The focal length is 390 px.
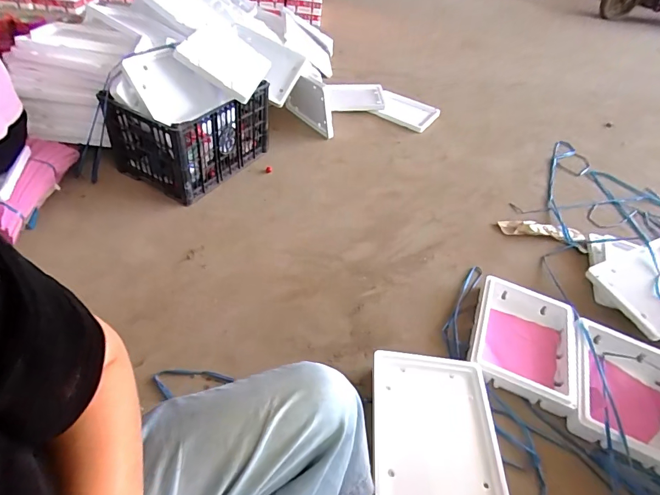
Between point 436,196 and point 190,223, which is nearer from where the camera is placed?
point 190,223

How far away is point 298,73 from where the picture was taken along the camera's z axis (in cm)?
155.0

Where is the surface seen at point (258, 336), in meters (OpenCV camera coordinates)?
(-0.188, 0.233, 1.026)

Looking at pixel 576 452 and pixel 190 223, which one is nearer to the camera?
pixel 576 452

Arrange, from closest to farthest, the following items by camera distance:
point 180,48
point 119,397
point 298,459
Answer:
point 119,397, point 298,459, point 180,48

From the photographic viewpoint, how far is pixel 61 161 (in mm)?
1258

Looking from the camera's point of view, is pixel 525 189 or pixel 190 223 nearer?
pixel 190 223

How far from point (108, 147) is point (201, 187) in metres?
0.36

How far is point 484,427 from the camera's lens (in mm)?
863

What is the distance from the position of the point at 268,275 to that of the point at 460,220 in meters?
0.75

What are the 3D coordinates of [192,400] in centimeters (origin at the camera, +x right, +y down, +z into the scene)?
(-17.1, 19.0, 48.6)

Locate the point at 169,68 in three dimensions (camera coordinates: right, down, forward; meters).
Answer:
(-0.500, -0.559, 1.214)

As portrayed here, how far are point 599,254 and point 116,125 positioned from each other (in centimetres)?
169.0

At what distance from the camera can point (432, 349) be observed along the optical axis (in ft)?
3.44

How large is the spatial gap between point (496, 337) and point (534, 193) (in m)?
0.82

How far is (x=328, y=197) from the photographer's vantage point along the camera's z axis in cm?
150.0

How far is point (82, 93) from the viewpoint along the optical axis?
125.1 centimetres

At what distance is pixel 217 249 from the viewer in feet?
4.00

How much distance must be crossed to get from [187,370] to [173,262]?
1.239 feet

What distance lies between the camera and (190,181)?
129.6 centimetres

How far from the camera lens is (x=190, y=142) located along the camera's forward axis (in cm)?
123.8

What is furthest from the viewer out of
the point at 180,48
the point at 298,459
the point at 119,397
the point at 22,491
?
the point at 180,48

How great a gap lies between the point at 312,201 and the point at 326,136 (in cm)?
44.0
